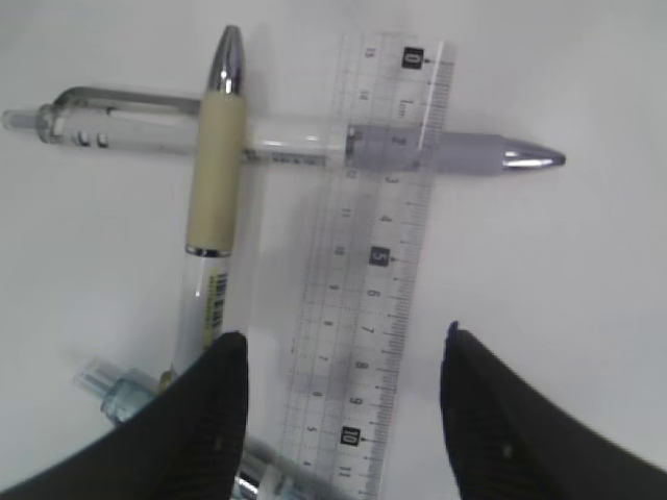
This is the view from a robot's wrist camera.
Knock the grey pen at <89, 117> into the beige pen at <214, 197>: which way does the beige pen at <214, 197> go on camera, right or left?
Right.
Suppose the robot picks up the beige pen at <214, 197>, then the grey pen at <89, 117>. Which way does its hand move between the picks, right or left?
Left.
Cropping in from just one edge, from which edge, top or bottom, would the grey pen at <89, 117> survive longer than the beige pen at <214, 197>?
Bottom.
